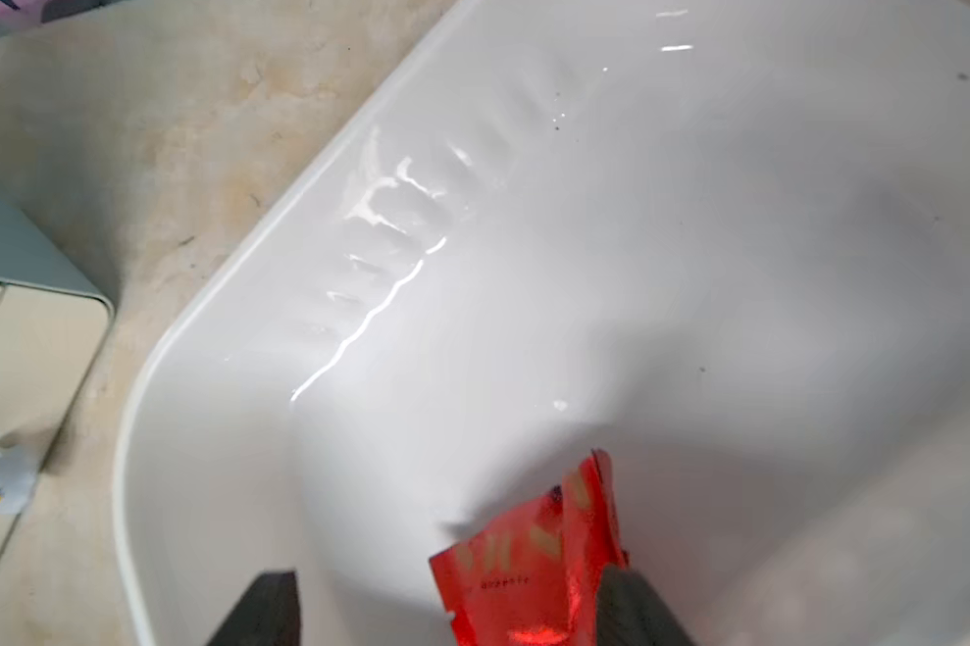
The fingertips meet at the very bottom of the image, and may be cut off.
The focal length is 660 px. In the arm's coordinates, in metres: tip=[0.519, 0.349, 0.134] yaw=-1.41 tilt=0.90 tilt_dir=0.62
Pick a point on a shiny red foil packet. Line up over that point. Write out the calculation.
Shiny red foil packet: pixel (518, 580)
Spot straight below the gripper: (582, 552)
Gap right in the picture: about -0.018 m
Gap up in the picture: about -0.007 m
Picture right, in the arm's axes = (cos(yaw), sin(yaw)) = (cos(-1.41), sin(-1.41)) = (0.160, -0.987)
Picture up, in the arm's axes = (-sin(yaw), cos(yaw)) = (0.987, 0.160)
Move = gap right * picture right + gap up * picture up = -0.018 * (0.160, -0.987) + (-0.007) * (0.987, 0.160) = (-0.010, 0.017) m
Target = tip + move = (0.519, 0.349) + (-0.010, 0.017) = (0.509, 0.366) m
Distance to move = sqrt((-0.010)^2 + 0.017^2) = 0.01972 m
Lined up before moving (within 0.02 m)? 0.01972 < 0.02, so yes
